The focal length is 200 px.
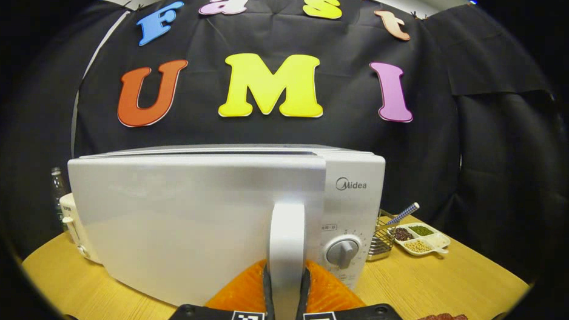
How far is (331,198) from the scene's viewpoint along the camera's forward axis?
17.0cm

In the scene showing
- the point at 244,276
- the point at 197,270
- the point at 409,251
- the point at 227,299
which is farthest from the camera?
the point at 409,251

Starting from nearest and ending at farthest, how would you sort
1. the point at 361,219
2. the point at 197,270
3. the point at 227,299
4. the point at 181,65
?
the point at 227,299
the point at 197,270
the point at 361,219
the point at 181,65

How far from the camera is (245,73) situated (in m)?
0.610

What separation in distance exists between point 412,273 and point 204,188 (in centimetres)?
37.9

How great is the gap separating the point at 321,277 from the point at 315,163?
0.086 m

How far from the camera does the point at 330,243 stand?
176 millimetres

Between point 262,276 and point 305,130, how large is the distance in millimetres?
566

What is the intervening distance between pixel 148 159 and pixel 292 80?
60.4 cm

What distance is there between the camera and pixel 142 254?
13.5 cm

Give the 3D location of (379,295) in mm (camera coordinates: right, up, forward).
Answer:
(147, -233, 202)

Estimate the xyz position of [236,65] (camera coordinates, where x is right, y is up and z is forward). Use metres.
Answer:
(-0.170, 0.386, 0.605)

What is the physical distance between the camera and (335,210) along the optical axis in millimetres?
172

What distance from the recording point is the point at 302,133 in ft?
2.054

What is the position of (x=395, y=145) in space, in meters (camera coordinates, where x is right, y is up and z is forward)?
(0.416, 0.070, 0.644)

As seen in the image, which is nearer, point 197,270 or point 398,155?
point 197,270

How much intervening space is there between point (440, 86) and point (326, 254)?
1.030m

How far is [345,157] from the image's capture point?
0.169 metres

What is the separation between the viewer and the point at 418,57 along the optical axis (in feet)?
2.161

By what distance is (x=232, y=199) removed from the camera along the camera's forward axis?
12.9 cm

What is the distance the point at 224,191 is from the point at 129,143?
672 millimetres

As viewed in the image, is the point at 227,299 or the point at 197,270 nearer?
the point at 227,299
